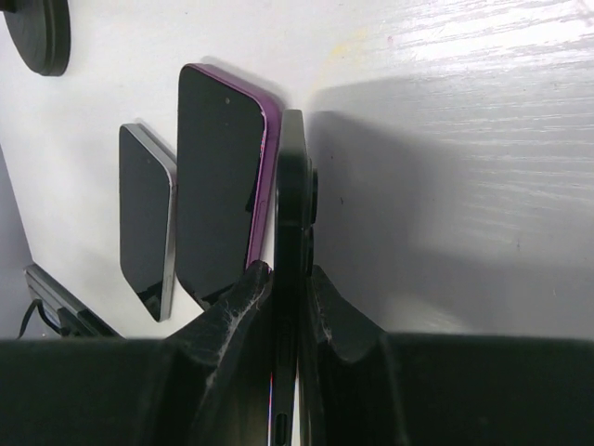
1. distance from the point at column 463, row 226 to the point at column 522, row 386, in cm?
10.8 cm.
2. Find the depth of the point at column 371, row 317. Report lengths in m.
0.171 m.
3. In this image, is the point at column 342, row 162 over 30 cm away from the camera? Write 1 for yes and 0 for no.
0
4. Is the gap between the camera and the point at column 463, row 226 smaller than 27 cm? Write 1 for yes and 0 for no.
1
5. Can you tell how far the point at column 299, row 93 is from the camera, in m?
0.165 m.
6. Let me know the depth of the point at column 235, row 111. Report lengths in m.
0.181 m.
